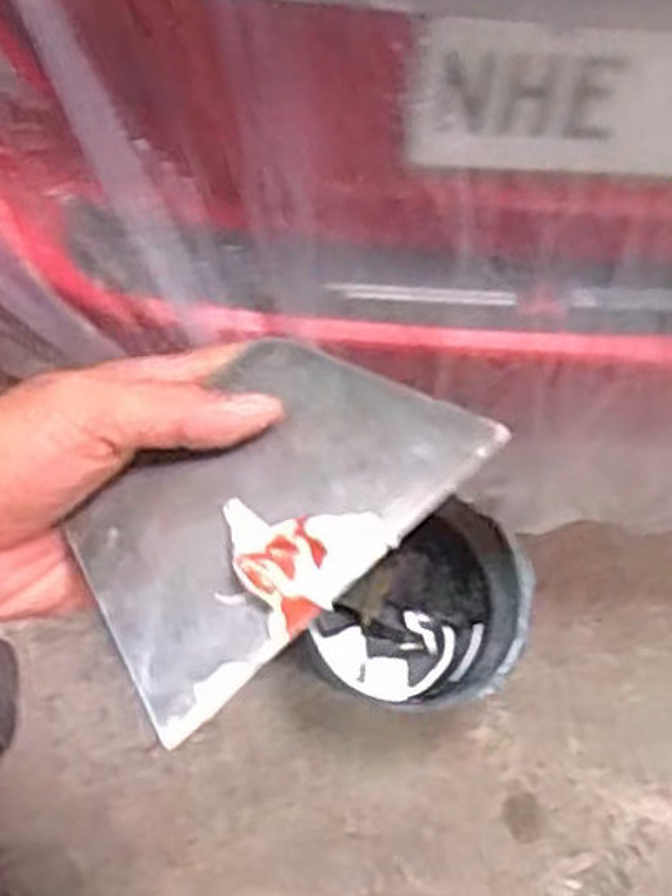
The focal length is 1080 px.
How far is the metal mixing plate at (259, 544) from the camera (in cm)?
36.3
